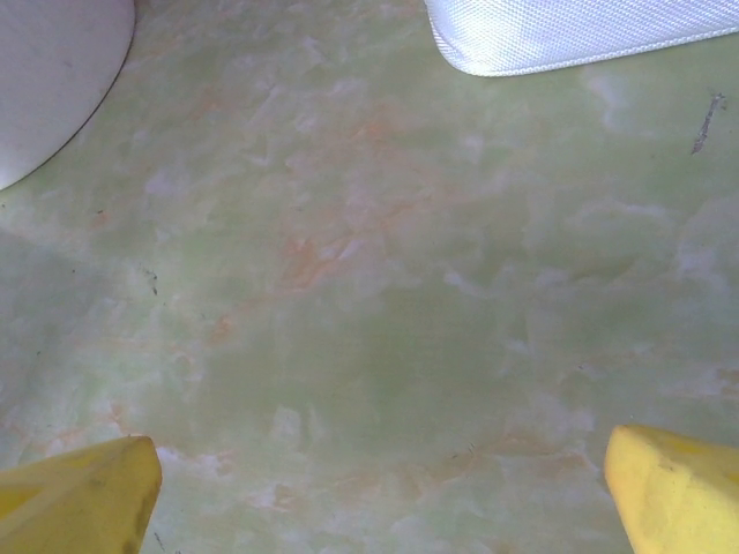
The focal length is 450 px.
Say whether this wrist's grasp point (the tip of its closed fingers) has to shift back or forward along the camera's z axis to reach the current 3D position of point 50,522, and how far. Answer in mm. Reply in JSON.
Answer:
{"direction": "back", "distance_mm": 27}

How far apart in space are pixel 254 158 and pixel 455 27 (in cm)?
11.7

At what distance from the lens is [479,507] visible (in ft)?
0.476

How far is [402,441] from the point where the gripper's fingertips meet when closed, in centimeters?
7.2

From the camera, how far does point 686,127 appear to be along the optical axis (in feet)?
0.543

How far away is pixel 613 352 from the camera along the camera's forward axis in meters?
0.148

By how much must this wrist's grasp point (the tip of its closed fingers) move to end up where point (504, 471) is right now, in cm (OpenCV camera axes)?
(4.1, 2.7, 5.4)

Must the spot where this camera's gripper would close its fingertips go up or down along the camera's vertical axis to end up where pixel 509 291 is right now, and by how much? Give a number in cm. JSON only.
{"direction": "up", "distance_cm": 3.1}

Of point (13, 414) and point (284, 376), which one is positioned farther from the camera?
point (13, 414)

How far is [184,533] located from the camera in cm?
17.6

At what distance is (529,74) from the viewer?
197mm

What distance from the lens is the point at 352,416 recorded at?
0.559ft

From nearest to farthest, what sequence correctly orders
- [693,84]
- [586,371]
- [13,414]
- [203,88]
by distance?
[586,371]
[693,84]
[13,414]
[203,88]

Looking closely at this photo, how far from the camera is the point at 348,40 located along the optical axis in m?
0.244

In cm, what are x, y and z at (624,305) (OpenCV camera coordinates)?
(8.5, 0.9, 15.2)

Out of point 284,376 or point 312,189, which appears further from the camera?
point 312,189

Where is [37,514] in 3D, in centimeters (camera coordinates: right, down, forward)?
(-4.8, 3.4, 6.4)

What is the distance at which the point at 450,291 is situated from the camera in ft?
0.572

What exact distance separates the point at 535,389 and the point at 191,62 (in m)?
0.281

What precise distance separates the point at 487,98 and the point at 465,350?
0.373 feet

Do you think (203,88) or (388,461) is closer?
(388,461)

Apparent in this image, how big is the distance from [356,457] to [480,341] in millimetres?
62

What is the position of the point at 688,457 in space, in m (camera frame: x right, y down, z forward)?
(0.052, 0.030, 0.074)

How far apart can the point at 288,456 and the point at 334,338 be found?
0.049m

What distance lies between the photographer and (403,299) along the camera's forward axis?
0.180 meters

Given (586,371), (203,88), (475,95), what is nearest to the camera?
(586,371)

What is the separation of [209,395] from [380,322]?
0.083 meters
